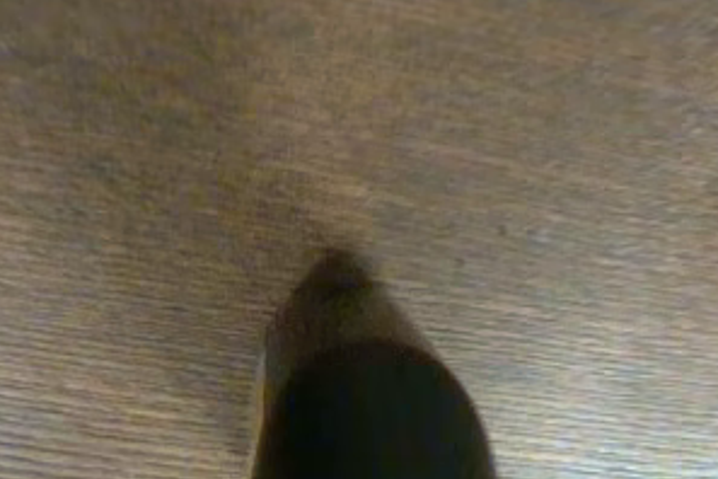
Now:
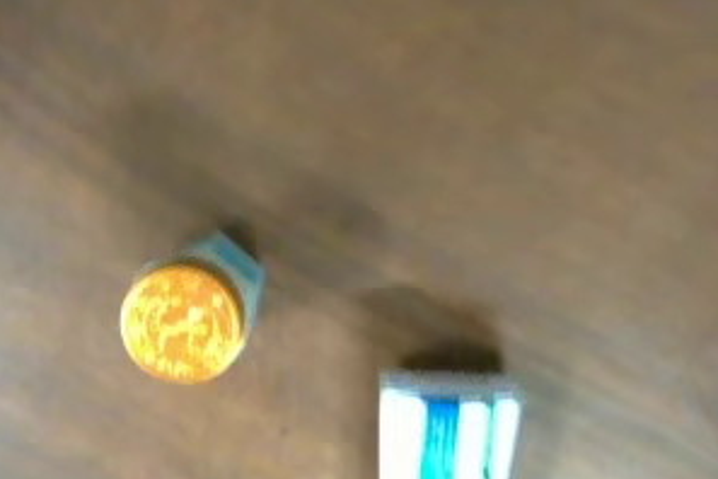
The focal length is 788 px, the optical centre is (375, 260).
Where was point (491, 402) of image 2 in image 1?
out of view
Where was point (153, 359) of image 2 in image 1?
out of view
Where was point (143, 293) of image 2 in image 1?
out of view
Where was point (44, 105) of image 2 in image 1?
out of view
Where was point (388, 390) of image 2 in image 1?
out of view
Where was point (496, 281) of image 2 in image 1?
out of view
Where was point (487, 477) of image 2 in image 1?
out of view
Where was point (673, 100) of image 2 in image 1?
[533, 132]
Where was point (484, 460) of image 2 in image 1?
out of view
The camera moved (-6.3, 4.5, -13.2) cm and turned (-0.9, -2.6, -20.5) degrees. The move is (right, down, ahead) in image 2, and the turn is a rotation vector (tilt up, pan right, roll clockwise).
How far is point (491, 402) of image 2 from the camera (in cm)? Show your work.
Match in image 1: out of view, so can't triangulate
Estimated depth ≈ 27.9 cm
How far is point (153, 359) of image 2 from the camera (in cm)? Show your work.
Match in image 1: out of view, so can't triangulate
Estimated depth ≈ 25.3 cm
